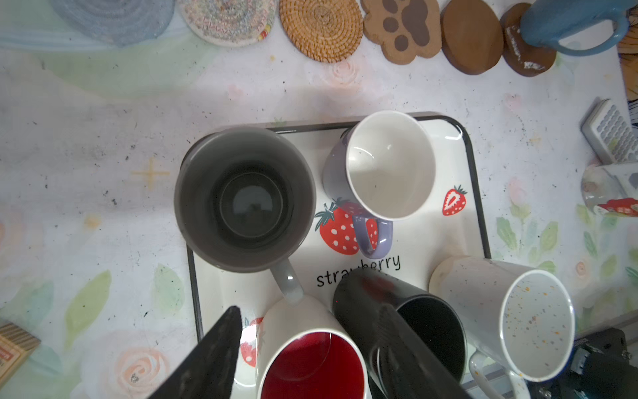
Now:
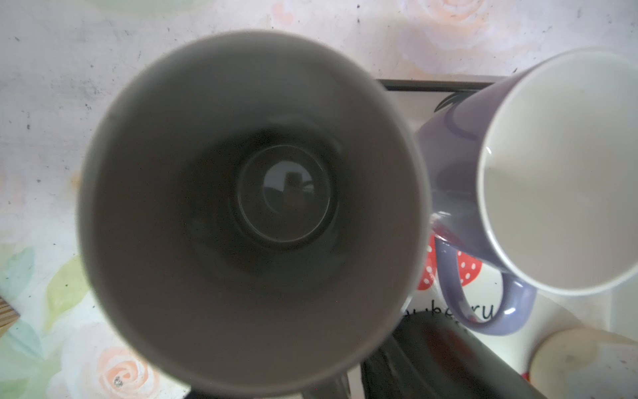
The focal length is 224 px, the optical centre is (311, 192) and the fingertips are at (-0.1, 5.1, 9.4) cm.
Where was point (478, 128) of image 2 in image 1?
[344, 152]
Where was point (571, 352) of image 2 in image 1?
[441, 271]
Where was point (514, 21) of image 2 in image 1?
[377, 83]
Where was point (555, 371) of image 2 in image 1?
[436, 285]
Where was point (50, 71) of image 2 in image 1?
[64, 143]
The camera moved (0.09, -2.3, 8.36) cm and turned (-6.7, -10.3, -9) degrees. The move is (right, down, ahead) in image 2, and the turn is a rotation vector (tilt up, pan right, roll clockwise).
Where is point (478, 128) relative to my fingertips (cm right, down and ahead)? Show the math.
Same point in image 1: (344, 152)
Lens distortion: small
Without the rotation = (344, 152) rotated by (6.7, 10.3, 9) degrees = (397, 131)
Disparity in x = 397 - 478 = -81 px
Pixels from centre = 397 - 311 = 86 px
Depth = (focal length * move right - pixels from centre * move ahead) / disparity = (224 * 0.09 - 86 * 8.36) / (-81) = (20.16 - 718.96) / (-81) = -698.8 / (-81) = 8.6 cm
Right of the camera ~ 6.5 cm
Down from the camera ~ -2.3 cm
Offset = (right, down, depth) - fingertips = (6.5, -2.3, 8.6) - (-0.1, 5.1, 9.4) = (6.6, -7.4, -0.8) cm
Between the fingers? no
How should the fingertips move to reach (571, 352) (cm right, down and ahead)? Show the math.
Same point in image 1: (441, 271)
Lens distortion: small
Without the rotation = (441, 271) rotated by (6.7, 10.3, 9) degrees = (480, 274)
Disparity in x = 480 - 571 = -91 px
Pixels from centre = 480 - 311 = 169 px
Depth = (focal length * move right - pixels from centre * move ahead) / disparity = (224 * 0.09 - 169 * 8.36) / (-91) = (20.16 - 1412.84) / (-91) = -1392.68 / (-91) = 15.3 cm
Right of the camera ~ 17.7 cm
Down from the camera ~ 10.2 cm
Offset = (right, down, depth) - fingertips = (17.7, 10.2, 15.3) - (-0.1, 5.1, 9.4) = (17.8, 5.1, 5.9) cm
Between the fingers? no
